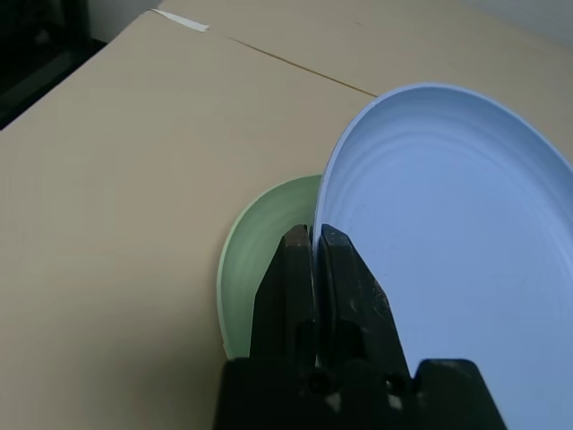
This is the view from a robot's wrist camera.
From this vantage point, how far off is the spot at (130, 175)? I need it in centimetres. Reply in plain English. The spot at (130, 175) has a depth from the camera of 23.2 centimetres.
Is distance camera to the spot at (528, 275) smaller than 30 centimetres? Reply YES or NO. YES
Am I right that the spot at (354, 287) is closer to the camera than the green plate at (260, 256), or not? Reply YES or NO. YES
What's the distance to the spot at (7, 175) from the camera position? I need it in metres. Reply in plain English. The distance between the lens and the spot at (7, 175) is 0.207 metres.
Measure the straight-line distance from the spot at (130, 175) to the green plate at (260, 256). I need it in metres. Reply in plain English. Straight-line distance, the spot at (130, 175) to the green plate at (260, 256): 0.103 metres.
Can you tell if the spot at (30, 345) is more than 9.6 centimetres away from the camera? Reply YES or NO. YES
